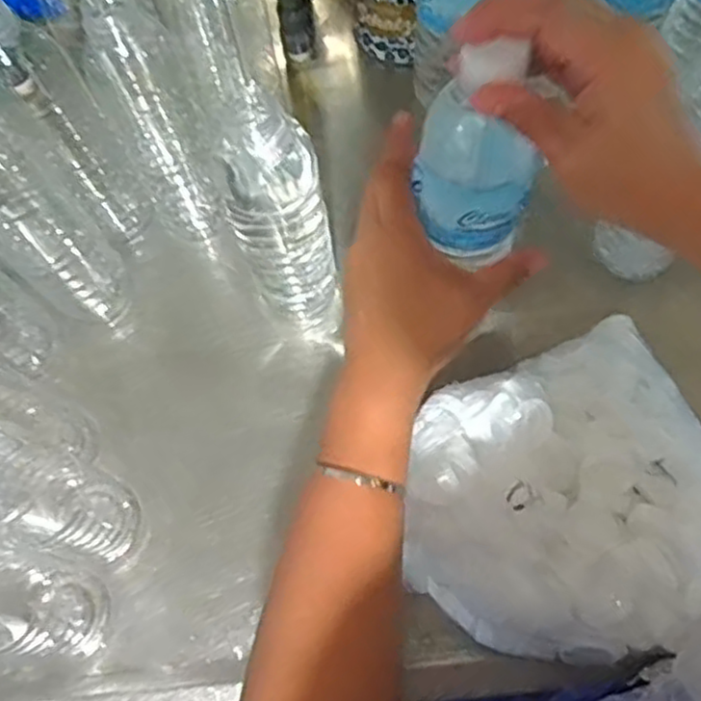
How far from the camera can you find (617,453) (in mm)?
441

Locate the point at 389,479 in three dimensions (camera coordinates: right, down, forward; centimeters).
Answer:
(2.0, 6.7, 36.9)

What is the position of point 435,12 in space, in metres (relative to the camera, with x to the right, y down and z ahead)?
(0.059, -0.233, 0.504)

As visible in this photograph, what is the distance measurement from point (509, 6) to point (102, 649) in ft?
1.497

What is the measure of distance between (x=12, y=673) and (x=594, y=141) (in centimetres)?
49.4

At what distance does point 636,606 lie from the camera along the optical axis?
418mm

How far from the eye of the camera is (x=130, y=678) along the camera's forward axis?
466 mm

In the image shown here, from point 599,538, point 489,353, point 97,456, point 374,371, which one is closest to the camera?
point 374,371

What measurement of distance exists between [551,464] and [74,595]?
335 mm

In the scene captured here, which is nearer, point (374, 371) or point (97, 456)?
point (374, 371)

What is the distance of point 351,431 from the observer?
0.375 m

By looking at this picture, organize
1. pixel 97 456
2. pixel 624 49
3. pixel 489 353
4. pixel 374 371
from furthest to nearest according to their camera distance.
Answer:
pixel 489 353, pixel 97 456, pixel 374 371, pixel 624 49

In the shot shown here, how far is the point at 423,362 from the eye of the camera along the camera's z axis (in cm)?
39.1

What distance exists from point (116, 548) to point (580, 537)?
0.316 meters

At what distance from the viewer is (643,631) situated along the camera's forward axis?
41.5 cm

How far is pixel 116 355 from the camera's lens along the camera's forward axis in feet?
1.876

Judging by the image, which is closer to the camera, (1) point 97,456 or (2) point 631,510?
(2) point 631,510

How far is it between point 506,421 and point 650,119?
0.619ft

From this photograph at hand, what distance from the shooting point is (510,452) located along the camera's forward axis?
0.425 m

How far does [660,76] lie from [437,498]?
0.242 meters

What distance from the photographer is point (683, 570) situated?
41.8cm

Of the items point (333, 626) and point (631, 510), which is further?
point (631, 510)

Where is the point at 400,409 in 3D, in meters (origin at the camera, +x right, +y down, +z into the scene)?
(0.027, 0.032, 0.382)
